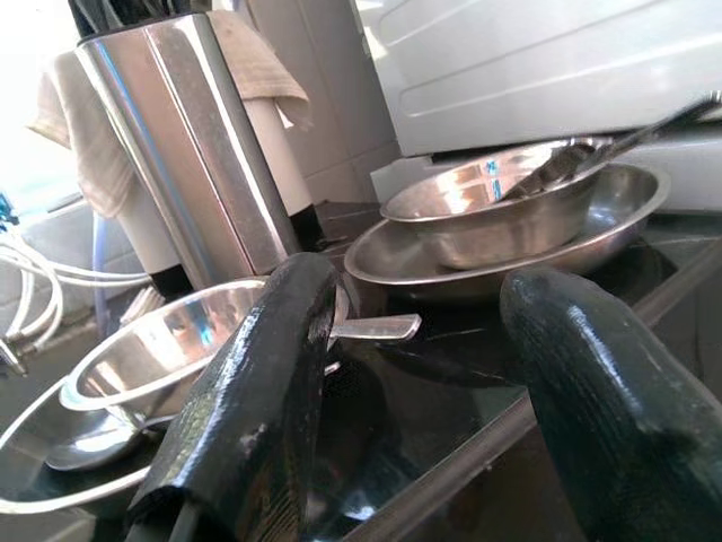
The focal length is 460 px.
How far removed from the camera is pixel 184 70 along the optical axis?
0.372 meters

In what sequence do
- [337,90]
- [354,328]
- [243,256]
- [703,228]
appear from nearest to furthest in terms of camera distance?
[354,328] → [703,228] → [243,256] → [337,90]

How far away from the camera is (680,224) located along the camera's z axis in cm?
25.7

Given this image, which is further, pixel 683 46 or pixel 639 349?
pixel 683 46

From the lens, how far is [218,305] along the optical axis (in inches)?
11.58

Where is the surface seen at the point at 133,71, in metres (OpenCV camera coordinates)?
(-0.182, -0.155, 0.359)

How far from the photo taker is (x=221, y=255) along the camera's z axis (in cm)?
40.8

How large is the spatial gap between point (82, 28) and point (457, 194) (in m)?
0.350

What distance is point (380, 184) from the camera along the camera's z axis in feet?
2.196

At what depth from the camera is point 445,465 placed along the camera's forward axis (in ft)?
0.562

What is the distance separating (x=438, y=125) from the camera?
1.732 feet

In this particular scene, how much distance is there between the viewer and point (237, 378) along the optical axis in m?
0.060

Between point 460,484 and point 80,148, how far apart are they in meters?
0.460

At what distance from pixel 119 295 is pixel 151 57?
30.7cm

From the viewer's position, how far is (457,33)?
1.466ft

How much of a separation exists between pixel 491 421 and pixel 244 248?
294 mm

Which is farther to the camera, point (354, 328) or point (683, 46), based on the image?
point (683, 46)

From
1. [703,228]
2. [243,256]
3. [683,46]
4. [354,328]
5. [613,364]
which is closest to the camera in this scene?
[613,364]

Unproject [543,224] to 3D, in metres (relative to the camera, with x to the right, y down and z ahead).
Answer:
(0.108, -0.024, 0.265)

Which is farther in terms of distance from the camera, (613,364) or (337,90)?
(337,90)

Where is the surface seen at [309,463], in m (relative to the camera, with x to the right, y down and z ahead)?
(-0.008, 0.031, 0.069)

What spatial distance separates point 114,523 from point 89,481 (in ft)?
0.115

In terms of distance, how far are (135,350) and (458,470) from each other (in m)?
0.202
